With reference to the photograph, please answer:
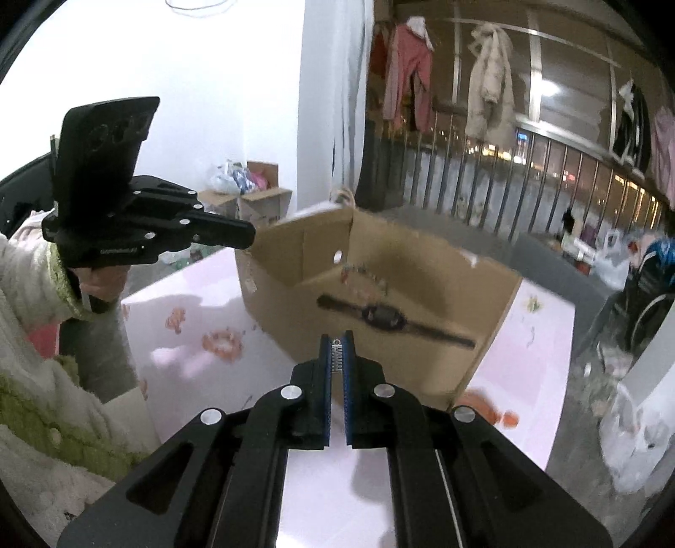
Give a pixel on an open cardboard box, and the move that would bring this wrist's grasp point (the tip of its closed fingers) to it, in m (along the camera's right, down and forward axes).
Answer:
(422, 371), offset (0.105, 0.075, 0.156)

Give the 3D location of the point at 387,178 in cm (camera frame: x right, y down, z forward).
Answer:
(55.4, -104.2, 249.6)

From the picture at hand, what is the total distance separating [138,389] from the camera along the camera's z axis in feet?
0.76

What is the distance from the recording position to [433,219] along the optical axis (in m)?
2.15

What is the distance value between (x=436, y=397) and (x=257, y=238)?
0.30 m

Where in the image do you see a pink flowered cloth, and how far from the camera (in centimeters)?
(203, 304), 37.4 centimeters

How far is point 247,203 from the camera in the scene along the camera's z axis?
1358mm

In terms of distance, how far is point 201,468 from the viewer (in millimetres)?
47

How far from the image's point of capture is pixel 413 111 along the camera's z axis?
1.76 metres

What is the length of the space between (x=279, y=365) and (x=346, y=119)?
1432 millimetres

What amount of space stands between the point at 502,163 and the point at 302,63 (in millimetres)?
1733

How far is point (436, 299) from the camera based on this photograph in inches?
14.27

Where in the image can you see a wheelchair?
(650, 304)

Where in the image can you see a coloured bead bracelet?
(367, 274)

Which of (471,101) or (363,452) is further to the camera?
(471,101)

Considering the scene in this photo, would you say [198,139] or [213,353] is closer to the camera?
[213,353]

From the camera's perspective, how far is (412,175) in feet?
7.66

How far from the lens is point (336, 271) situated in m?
0.46

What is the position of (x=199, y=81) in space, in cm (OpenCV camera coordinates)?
(-83.4, -122.2, 108.2)

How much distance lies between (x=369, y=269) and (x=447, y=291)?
5.89 inches

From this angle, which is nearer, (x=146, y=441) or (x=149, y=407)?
(x=146, y=441)

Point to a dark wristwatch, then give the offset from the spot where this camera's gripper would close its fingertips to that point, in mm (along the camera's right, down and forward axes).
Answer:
(382, 316), offset (65, 16, 219)

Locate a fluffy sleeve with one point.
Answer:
(60, 271)
